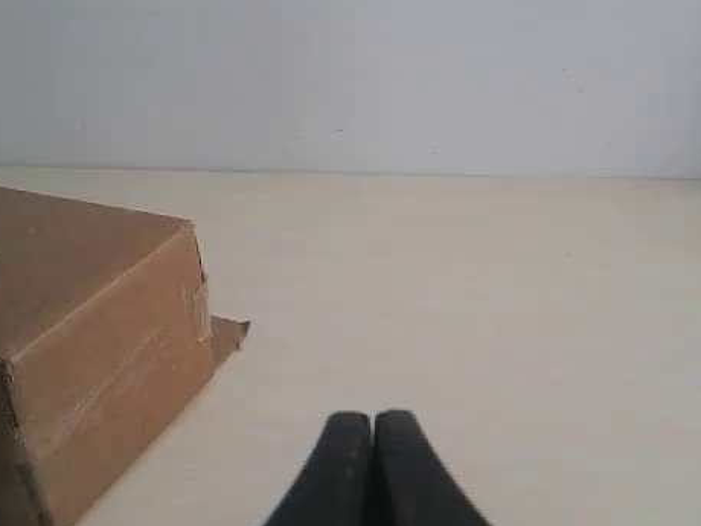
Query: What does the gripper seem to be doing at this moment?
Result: The gripper is empty and held over a bare, pale surface, so no clear task is under way.
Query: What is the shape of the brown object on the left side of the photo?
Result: It is a rectangular block shape with flat sides and straight edges.
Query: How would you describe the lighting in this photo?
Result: Soft, even and fairly dim
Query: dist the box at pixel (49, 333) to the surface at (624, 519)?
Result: 26.4 centimeters
